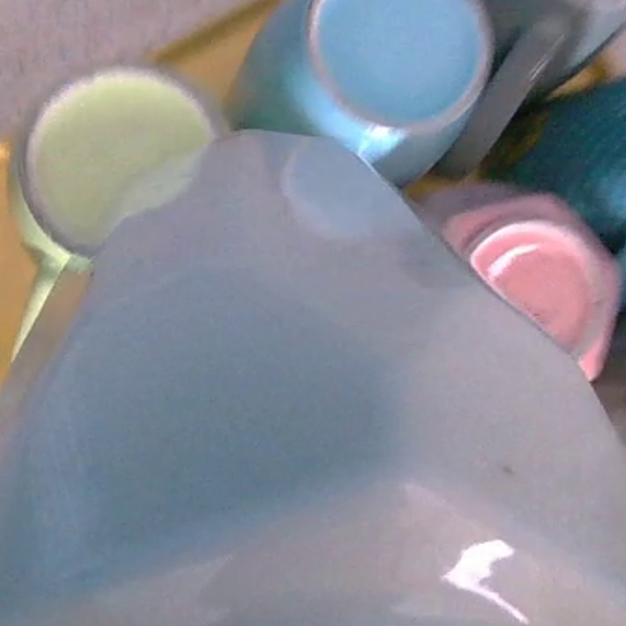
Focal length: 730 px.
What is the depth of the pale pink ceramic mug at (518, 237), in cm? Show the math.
Actual size ≈ 6.0 cm
Endpoints: (462, 185), (612, 323)
Size in pixels = √((612 − 462)² + (323 − 185)²) = 204 px
Depth = focal length × actual size ÷ size in pixels = 730 × 6.0 ÷ 204 = 21.5 cm
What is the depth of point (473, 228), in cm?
20.4
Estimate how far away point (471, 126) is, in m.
0.26
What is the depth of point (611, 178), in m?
0.24
